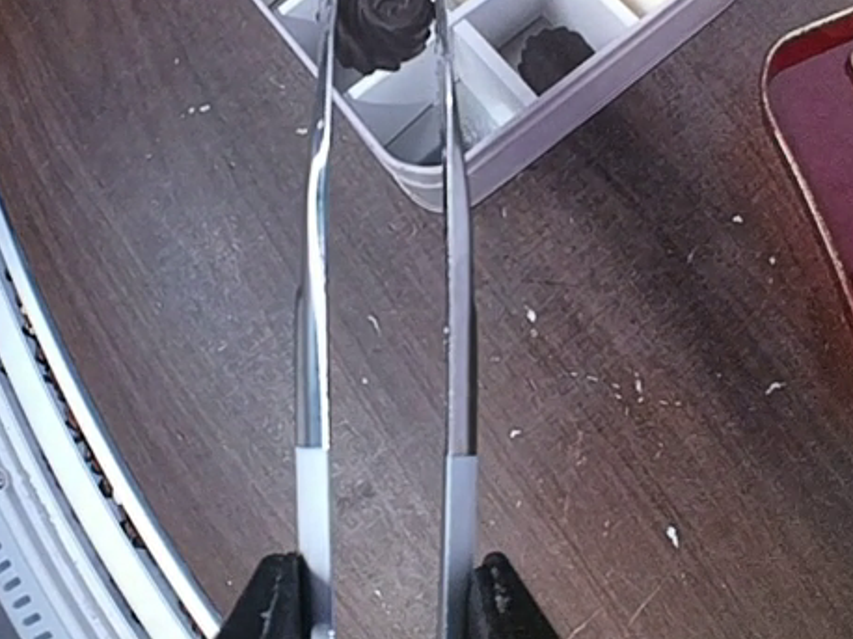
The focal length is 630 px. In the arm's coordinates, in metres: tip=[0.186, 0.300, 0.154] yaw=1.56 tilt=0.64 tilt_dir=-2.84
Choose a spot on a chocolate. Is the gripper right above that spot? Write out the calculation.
Chocolate: at (386, 6)
Where the gripper would land: (470, 455)
Gap right in the image ≈ 0.000 m
Gap up in the image ≈ 0.107 m
Image right, in the arm's axes = (cos(yaw), sin(yaw)) = (cos(1.56), sin(1.56)) = (0.011, 1.000)
Image up, in the arm's axes = (-sin(yaw), cos(yaw)) = (-1.000, 0.011)
Move = gap right × image right + gap up × image up = 0.000 × (0.011, 1.000) + 0.107 × (-1.000, 0.011) = (-0.107, 0.001) m
Goal = tip + move = (0.186, 0.300) + (-0.107, 0.001) = (0.079, 0.301) m
Distance to move = √((-0.107)² + 0.001²) = 0.107 m
Lined up (within 0.02 m)? 0.107 ≥ 0.02, so no
